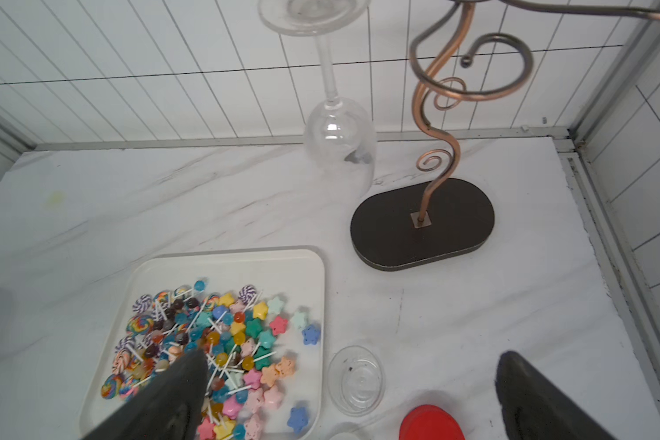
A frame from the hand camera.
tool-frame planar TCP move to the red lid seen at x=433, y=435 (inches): right by 3.4 / down by 10.1
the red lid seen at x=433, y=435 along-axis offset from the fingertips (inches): 4.4
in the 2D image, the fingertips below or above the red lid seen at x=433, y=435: above
